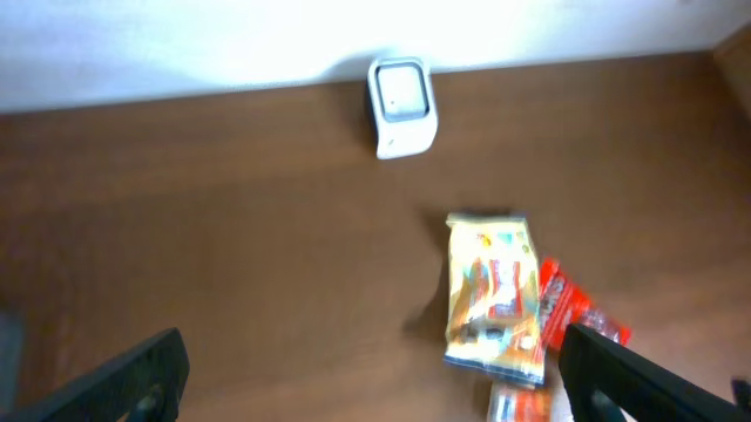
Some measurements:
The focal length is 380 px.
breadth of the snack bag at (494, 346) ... 0.117 m
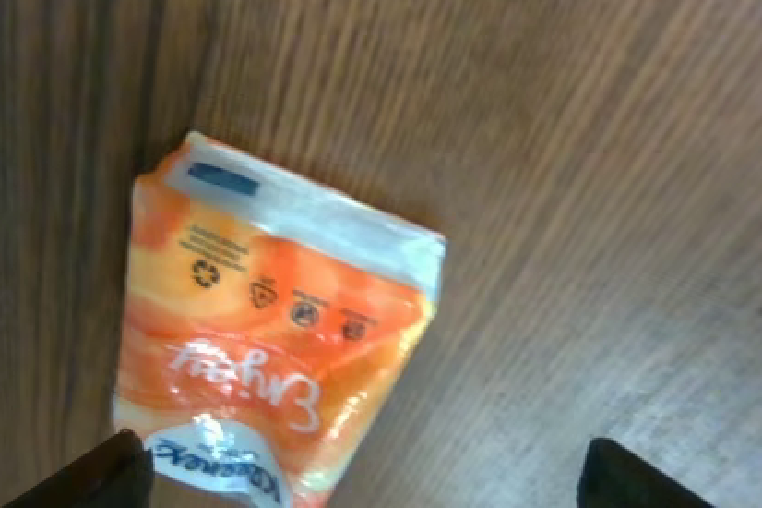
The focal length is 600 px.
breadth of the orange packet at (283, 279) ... 0.053 m
